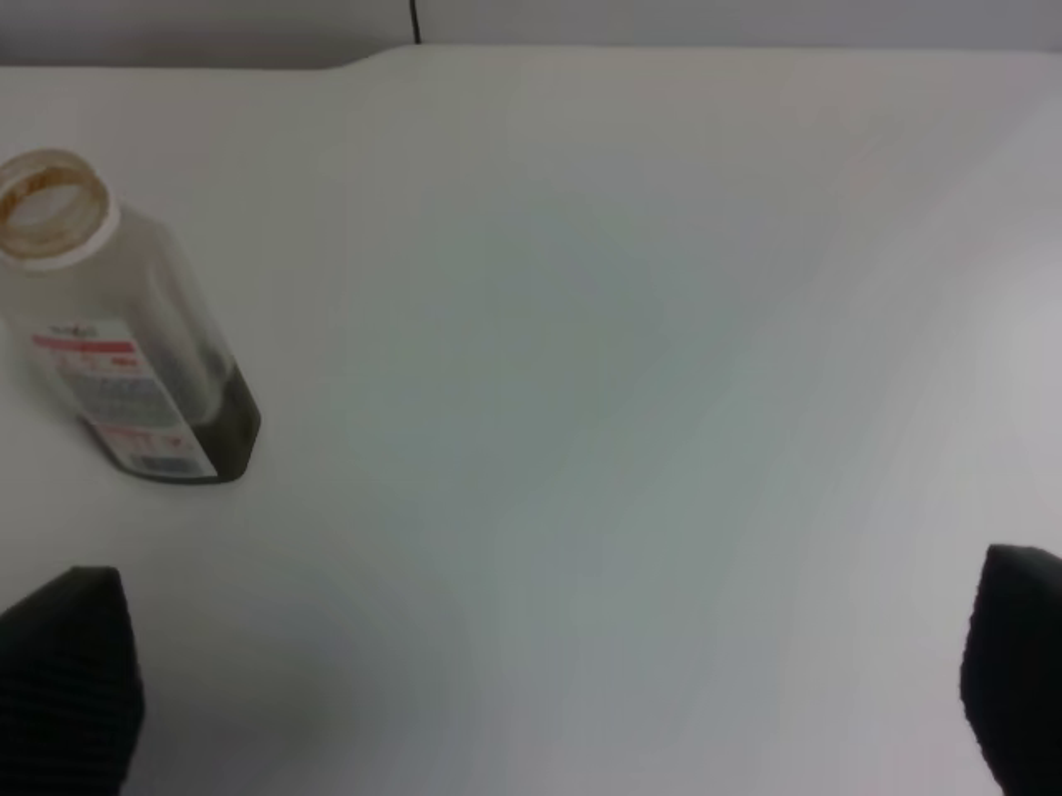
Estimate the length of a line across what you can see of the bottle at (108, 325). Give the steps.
Real span ≈ 5.7 cm
Opposite edges: (36, 362), (194, 283)
Apparent span = √((194 − 36)² + (362 − 283)²) = 177 px
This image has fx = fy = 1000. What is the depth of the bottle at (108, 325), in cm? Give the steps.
Distance from the camera = focal length × real span / apparent span = 1000 × 5.7 / 177 = 32.2 cm
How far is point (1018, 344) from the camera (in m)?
0.424
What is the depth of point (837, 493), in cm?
38.6
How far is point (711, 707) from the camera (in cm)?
34.0
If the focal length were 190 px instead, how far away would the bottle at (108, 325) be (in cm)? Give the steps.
Distance from the camera = focal length × real span / apparent span = 190 × 5.7 / 177 = 6.1 cm
